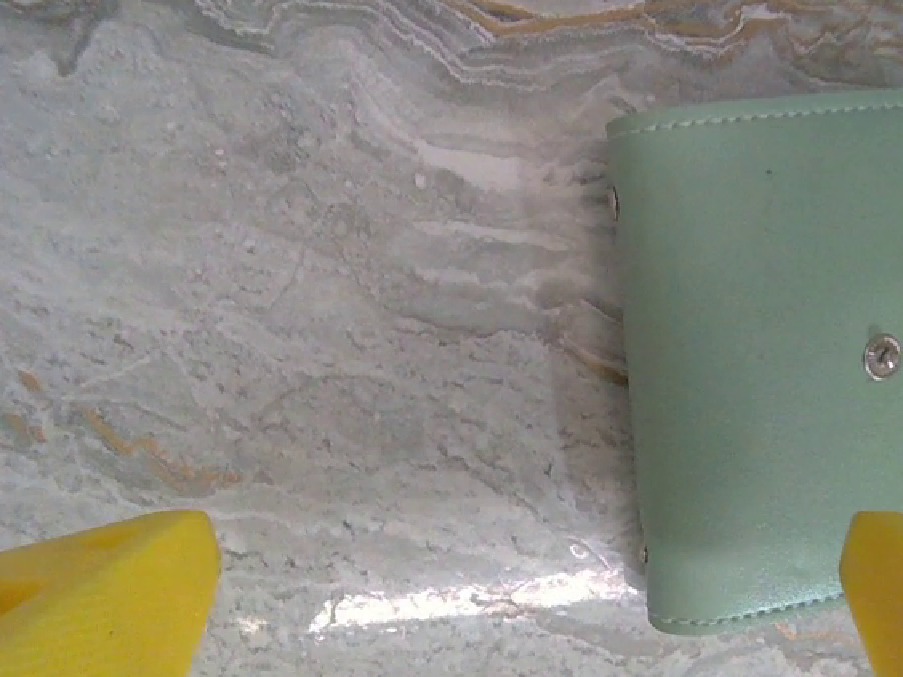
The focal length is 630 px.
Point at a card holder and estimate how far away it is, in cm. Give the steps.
Location: (793, 359)
Edge pixels: (788, 98), (828, 599)
Apparent span = sqrt((828 - 788)^2 + (599 - 98)^2) = 503 px
Actual span: about 10.1 cm
Distance = focal length * actual span / apparent span = 630 * 10.1 / 503 = 12.7 cm
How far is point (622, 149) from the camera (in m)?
0.120
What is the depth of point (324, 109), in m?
0.130
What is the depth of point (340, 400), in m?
0.133
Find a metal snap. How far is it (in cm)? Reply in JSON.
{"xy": [879, 356], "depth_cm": 12.5}
